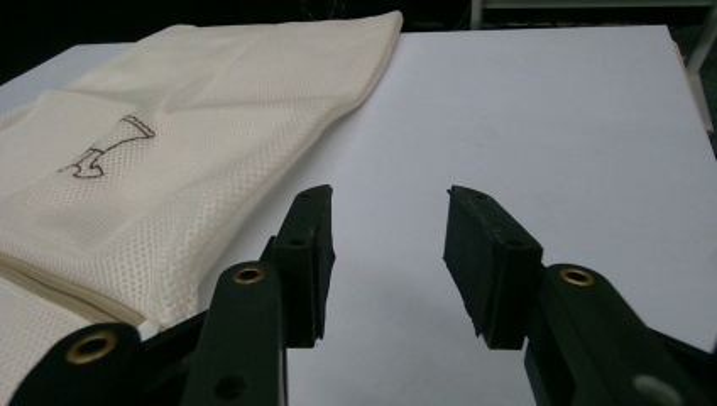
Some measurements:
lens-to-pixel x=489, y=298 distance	7.8 centimeters.
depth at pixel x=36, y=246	23.3 centimeters.
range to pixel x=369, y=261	20.0 centimeters.
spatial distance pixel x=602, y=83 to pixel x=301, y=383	29.1 centimeters.
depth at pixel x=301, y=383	16.2 centimeters.
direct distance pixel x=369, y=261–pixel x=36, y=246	21.4 centimeters.
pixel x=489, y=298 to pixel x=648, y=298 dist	13.6 centimeters.
